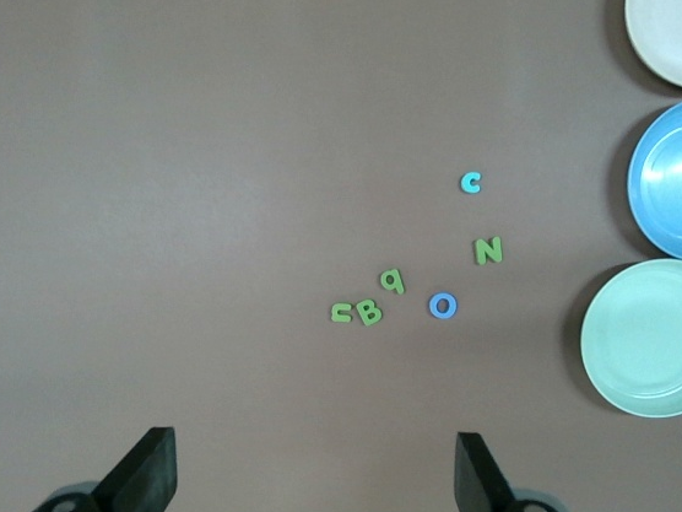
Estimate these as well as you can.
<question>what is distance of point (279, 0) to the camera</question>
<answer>roughly 587mm</answer>
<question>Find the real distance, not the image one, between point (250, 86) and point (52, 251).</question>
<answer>roughly 328mm</answer>
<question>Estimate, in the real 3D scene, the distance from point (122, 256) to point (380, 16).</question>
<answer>roughly 438mm</answer>
